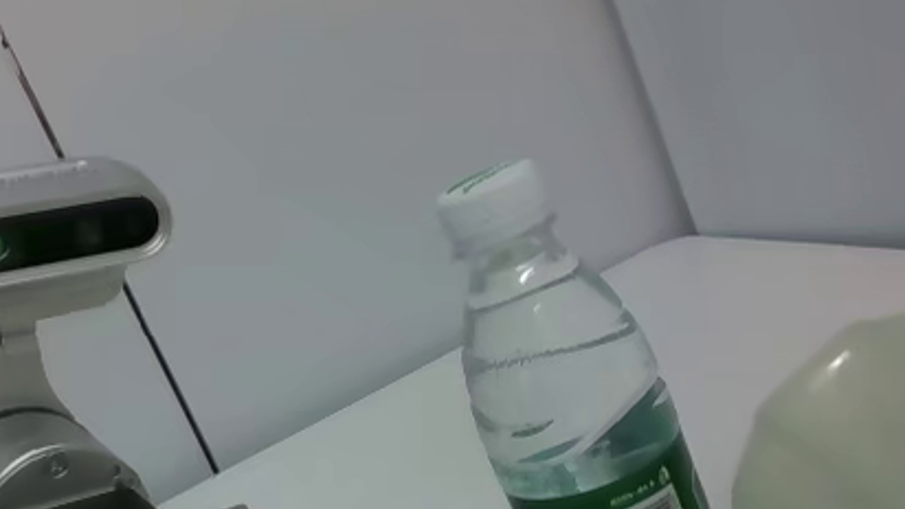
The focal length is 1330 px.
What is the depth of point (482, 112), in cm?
86.7
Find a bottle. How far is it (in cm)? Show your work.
Pixel: (572, 402)
Opposite edges: (494, 470), (671, 399)
Size in the image = √((671 − 494)² + (470 − 399)²) = 191 px
Physical size ≈ 5.9 cm
Depth = focal length × physical size / size in the image = 1330 × 5.9 / 191 = 41.1 cm
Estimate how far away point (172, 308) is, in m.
0.84
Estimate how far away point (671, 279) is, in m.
0.84
